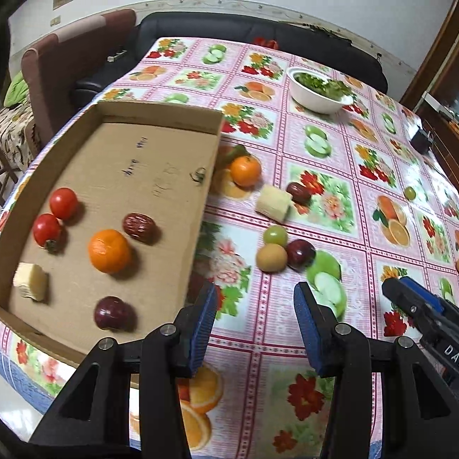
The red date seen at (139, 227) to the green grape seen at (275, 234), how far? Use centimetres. ~12.2 centimetres
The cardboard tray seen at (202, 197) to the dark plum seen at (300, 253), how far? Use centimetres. ~9.8 centimetres
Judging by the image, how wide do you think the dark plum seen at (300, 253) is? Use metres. ~0.030 metres
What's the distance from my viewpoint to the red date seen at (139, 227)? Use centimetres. ~16.6 centimetres
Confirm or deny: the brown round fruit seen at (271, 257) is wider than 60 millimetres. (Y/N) N
